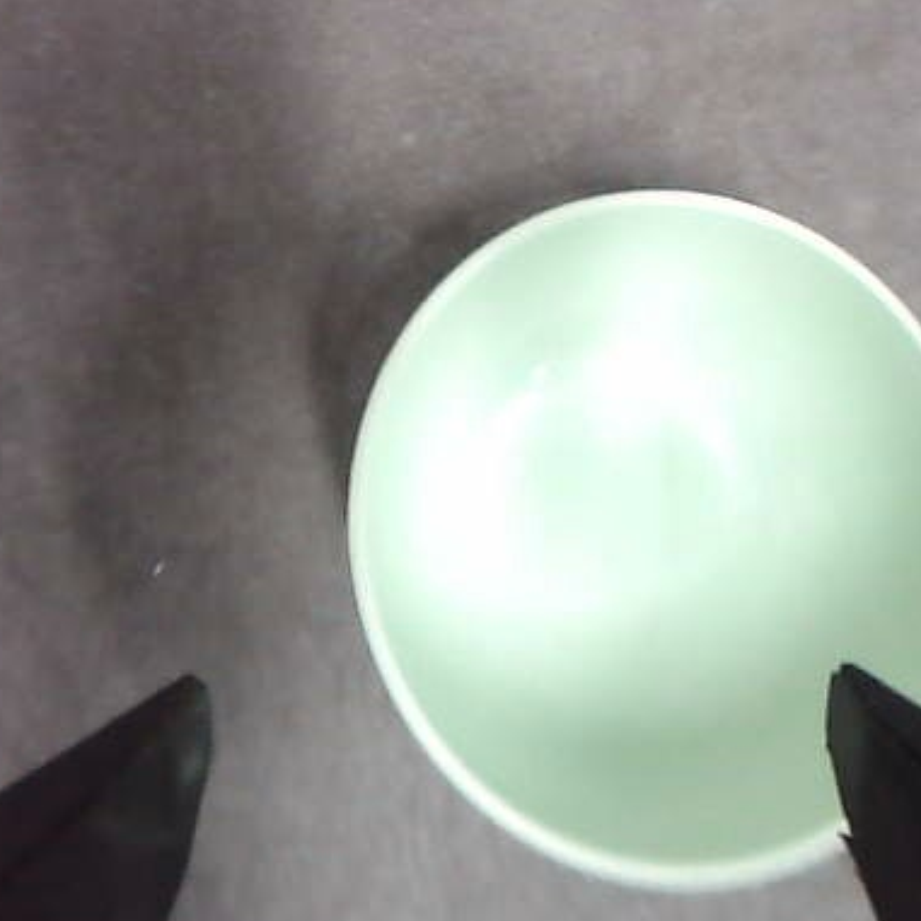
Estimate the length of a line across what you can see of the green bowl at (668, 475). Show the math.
Actual size ≈ 13.9 cm
Opposite edges: (441, 768), (894, 298)
Size in the image = sqrt((894 - 441)^2 + (768 - 298)^2) = 653 px
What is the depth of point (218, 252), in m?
0.266
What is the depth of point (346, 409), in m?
0.268
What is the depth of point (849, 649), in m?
0.248
